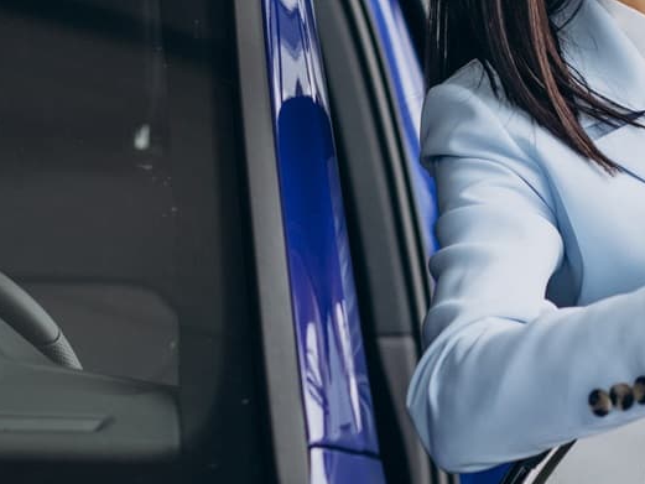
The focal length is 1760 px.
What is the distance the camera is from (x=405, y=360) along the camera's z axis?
1708mm

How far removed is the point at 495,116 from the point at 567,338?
27cm

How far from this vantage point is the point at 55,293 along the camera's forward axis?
1490 millimetres

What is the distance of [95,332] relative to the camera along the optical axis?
56.3 inches

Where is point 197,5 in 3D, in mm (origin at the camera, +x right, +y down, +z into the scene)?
(-106, -202, 1512)

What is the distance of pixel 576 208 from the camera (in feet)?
4.50

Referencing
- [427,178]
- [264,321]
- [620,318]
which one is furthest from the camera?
[427,178]

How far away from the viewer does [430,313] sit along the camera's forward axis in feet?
4.18

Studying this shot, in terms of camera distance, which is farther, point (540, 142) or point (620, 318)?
point (540, 142)

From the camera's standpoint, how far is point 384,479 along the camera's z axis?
1.39 m

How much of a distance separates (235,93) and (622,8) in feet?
1.07

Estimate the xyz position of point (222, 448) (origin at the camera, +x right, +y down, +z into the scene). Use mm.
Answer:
(-70, 146, 1278)

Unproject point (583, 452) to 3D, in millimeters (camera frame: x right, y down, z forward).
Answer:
(189, 152, 1273)

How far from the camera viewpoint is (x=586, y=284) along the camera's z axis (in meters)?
1.40

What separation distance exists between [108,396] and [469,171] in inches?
12.7

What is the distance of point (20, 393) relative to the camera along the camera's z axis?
54.0 inches

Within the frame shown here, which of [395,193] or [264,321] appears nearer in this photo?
[264,321]

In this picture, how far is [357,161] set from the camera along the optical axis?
180 cm

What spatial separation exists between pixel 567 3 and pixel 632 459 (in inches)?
15.8

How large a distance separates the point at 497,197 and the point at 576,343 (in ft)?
0.71

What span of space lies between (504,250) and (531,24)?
21 centimetres

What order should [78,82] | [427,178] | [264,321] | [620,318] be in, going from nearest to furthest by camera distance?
[620,318] → [264,321] → [78,82] → [427,178]

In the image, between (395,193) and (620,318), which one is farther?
(395,193)
